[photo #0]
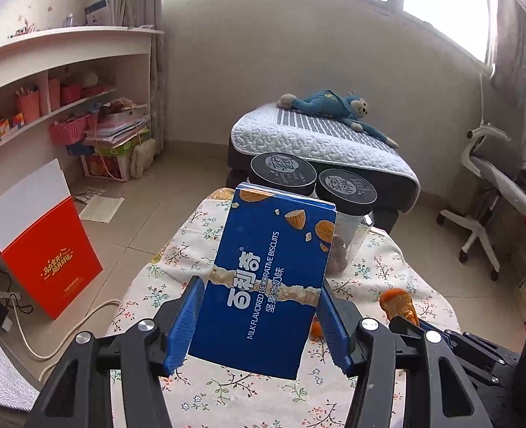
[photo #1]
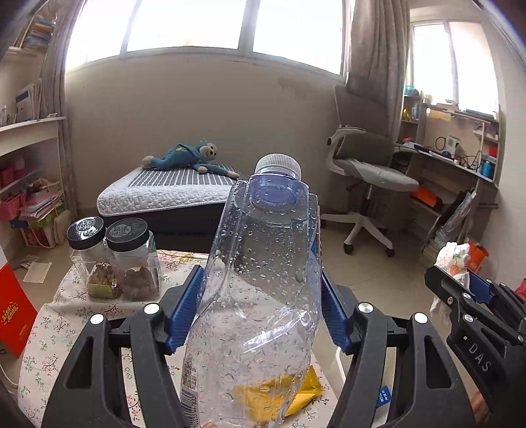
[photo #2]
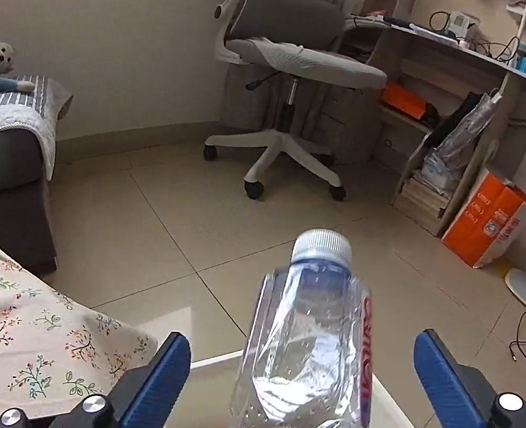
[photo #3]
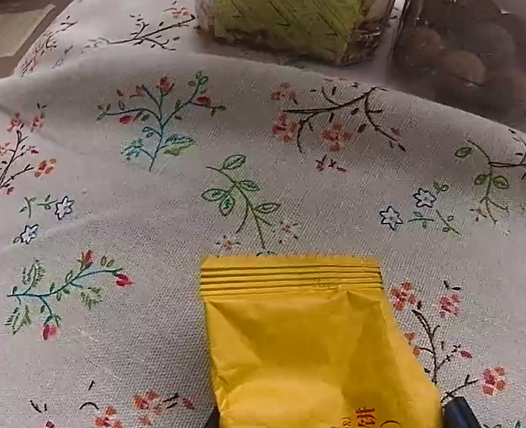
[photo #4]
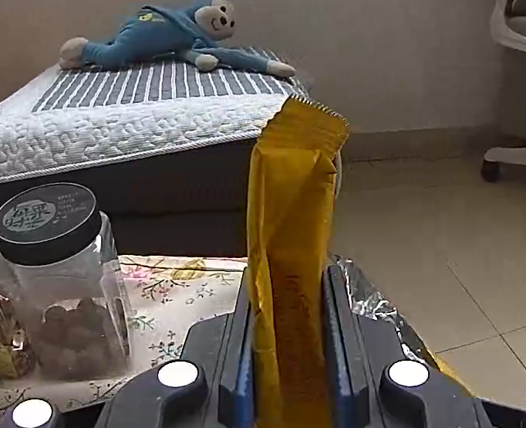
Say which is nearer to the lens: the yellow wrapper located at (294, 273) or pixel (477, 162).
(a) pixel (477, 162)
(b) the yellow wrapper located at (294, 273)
b

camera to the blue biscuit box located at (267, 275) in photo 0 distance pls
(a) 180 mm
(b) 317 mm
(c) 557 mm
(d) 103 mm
d

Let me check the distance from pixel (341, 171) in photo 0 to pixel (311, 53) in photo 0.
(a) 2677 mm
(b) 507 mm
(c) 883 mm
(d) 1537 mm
c

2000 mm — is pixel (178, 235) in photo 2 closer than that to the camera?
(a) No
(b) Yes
b

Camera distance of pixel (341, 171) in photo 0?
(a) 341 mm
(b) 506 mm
a

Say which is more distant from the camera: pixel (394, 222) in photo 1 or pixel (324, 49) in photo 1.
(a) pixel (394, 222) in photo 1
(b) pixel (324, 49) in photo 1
a

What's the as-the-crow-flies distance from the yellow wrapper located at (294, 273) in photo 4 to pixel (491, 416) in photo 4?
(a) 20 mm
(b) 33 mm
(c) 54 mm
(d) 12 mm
c

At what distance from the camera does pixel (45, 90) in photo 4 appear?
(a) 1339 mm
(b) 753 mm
b

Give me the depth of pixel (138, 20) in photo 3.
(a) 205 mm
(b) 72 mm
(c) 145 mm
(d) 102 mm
a

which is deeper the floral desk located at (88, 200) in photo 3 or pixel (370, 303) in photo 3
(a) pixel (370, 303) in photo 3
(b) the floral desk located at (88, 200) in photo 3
b

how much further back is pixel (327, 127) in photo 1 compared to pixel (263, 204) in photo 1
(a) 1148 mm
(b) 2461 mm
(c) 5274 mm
a

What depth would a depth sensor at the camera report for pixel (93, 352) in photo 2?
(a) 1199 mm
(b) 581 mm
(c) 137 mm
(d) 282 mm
d

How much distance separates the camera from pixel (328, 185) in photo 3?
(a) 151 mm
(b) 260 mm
a

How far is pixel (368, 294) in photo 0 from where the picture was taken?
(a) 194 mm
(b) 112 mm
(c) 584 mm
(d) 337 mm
d

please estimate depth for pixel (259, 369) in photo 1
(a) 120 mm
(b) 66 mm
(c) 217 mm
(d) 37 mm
b

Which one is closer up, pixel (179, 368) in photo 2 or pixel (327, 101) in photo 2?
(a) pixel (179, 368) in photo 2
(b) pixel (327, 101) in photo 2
a

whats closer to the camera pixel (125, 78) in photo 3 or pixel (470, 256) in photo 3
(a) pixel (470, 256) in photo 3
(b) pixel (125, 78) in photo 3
a

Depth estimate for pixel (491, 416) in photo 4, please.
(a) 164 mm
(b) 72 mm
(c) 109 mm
b

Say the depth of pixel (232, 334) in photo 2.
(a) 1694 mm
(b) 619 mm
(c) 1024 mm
b

